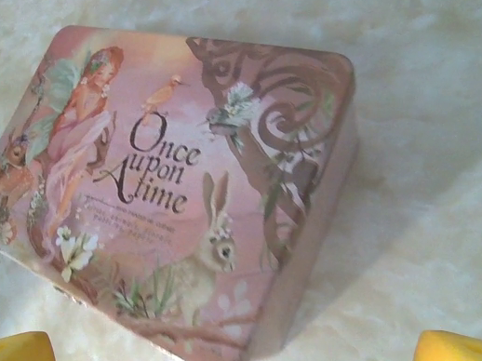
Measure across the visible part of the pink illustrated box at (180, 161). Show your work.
Real span ≈ 17.6 cm
Endpoints: (104, 314), (240, 43)
Span in the image = √((240 - 104)² + (314 - 43)²) = 303 px
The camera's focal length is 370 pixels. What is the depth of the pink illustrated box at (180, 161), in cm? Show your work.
Distance from the camera = focal length × real span / span in the image = 370 × 17.6 / 303 = 21.5 cm
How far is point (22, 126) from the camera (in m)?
0.275
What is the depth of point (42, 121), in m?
0.268
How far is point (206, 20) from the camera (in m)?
0.353
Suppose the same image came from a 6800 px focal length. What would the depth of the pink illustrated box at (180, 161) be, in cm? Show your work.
Distance from the camera = focal length × real span / span in the image = 6800 × 17.6 / 303 = 395.0 cm
